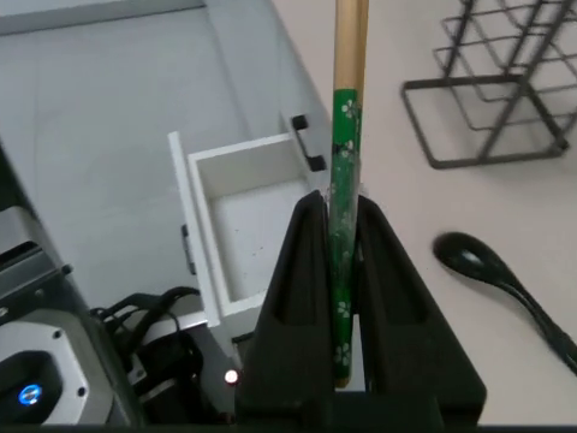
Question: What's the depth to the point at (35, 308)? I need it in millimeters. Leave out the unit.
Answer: 385

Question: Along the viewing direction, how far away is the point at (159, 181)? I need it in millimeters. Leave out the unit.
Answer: 1323

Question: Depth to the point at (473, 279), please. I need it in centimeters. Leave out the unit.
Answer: 32.0

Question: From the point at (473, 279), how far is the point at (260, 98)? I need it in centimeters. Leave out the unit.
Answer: 74.8

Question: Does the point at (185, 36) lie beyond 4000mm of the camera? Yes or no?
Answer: No

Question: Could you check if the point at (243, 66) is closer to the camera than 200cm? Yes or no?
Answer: Yes

